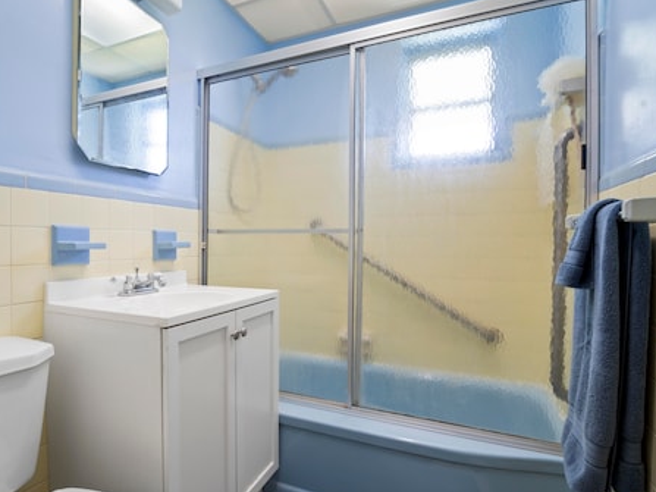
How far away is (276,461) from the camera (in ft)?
4.81

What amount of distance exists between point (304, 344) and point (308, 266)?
375mm

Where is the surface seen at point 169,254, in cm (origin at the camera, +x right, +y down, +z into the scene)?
(-72, 4, 162)

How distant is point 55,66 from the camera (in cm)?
115

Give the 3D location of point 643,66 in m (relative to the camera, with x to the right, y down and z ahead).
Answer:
(0.75, -0.43, 1.05)

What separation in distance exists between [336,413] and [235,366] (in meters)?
0.60

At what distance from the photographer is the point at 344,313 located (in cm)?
172

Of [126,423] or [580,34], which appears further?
[580,34]

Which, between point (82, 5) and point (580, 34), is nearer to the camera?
point (82, 5)

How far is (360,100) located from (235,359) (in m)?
1.19

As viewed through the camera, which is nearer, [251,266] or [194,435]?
[194,435]

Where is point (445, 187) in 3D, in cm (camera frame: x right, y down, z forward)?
(45, -23, 159)

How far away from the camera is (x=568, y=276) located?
3.22 ft

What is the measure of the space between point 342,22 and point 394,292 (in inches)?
68.6

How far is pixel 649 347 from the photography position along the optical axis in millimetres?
913

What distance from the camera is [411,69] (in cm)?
163

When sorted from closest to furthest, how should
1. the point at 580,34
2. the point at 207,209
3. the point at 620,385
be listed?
the point at 620,385 < the point at 580,34 < the point at 207,209

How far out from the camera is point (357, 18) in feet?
7.70

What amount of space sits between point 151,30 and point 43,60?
1.79 ft

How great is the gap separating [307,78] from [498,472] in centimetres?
176

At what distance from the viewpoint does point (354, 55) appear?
66.5 inches

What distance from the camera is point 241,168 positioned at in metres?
1.96

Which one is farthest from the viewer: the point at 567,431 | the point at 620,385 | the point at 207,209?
the point at 207,209
